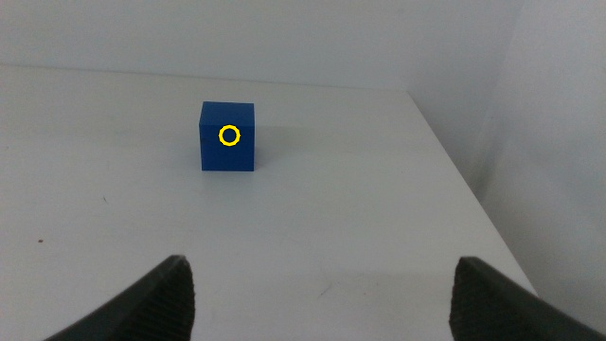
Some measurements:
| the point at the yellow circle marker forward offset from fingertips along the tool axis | 0.294 m. |
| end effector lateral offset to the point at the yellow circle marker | Left 0.076 m. |
